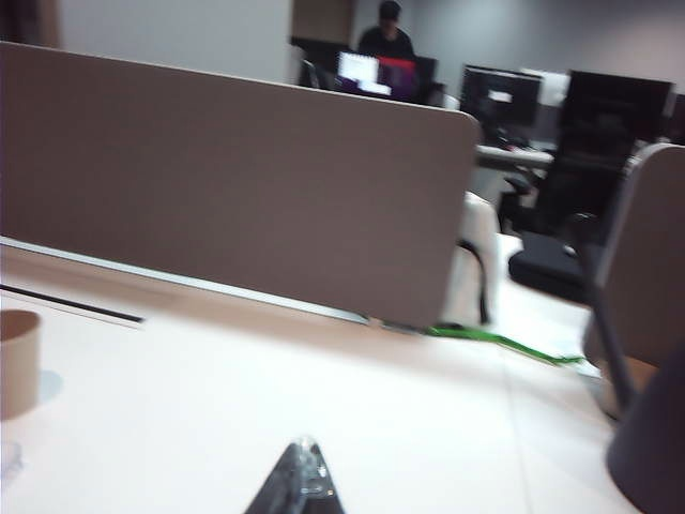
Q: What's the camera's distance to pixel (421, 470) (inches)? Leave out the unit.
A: 19.8
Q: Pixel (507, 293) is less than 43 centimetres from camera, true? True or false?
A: False
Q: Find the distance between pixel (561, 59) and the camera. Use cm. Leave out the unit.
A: 441.7
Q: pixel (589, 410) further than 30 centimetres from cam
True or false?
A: True
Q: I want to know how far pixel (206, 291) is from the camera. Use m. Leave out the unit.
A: 0.811
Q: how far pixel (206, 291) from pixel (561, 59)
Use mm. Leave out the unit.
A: 4583
